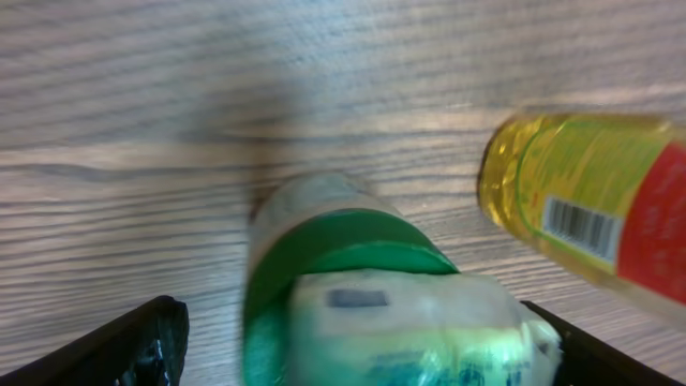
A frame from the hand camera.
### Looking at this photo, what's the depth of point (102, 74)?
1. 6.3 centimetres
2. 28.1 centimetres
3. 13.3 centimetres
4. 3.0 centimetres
3. 13.3 centimetres

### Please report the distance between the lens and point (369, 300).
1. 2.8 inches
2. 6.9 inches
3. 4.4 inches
1. 2.8 inches

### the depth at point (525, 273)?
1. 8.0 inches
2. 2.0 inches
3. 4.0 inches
1. 8.0 inches

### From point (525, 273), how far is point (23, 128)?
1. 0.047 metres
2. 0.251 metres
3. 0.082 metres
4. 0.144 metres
2. 0.251 metres

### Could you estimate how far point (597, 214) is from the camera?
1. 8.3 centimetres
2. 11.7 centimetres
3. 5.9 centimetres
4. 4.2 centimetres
2. 11.7 centimetres

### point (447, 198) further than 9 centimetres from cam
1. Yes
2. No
1. Yes

